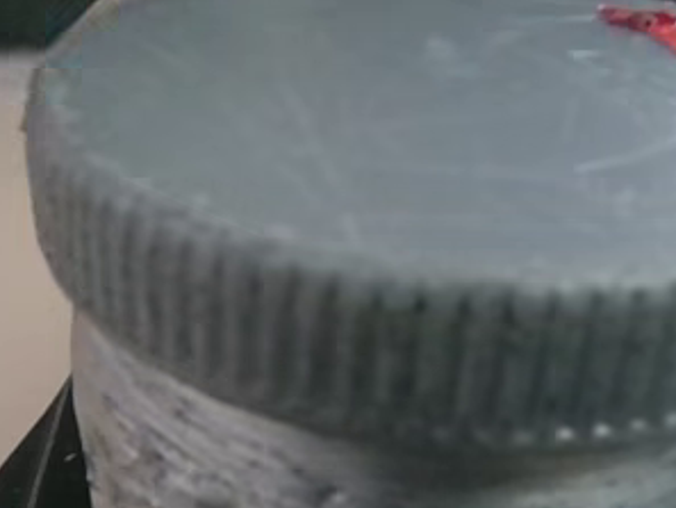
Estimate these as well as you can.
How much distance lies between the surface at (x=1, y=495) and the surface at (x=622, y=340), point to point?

Roughly 4.7 centimeters in a straight line.

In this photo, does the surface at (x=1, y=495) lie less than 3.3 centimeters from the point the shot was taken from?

no

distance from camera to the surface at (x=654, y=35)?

It's about 6.5 centimeters away.

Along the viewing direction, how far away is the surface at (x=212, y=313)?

Roughly 5.2 centimeters from the viewpoint.

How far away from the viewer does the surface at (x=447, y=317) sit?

Around 5.0 centimeters.

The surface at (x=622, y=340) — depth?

5.1 centimeters or so.

